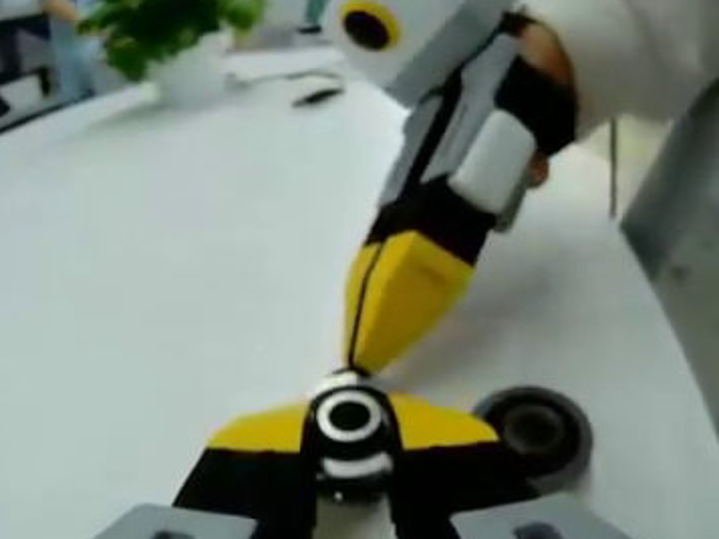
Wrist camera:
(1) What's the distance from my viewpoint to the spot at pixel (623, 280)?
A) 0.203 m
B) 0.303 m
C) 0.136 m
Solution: A
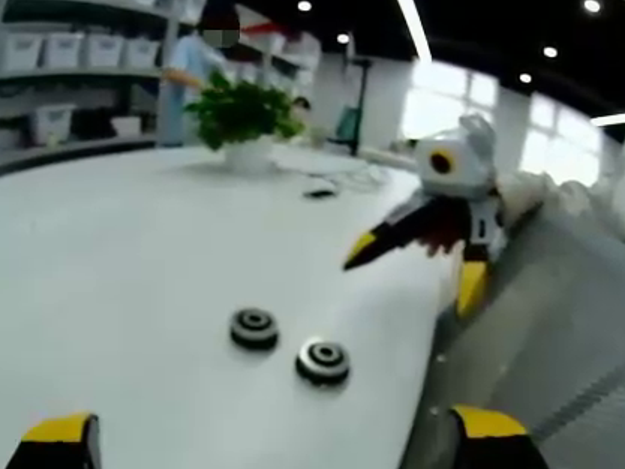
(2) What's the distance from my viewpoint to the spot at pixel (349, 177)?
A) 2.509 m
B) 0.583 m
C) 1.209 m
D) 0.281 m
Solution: C
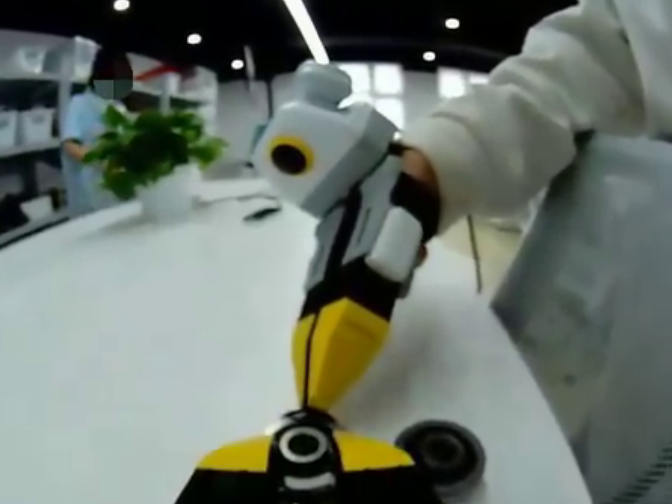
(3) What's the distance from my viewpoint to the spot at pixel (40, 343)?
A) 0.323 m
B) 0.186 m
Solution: B
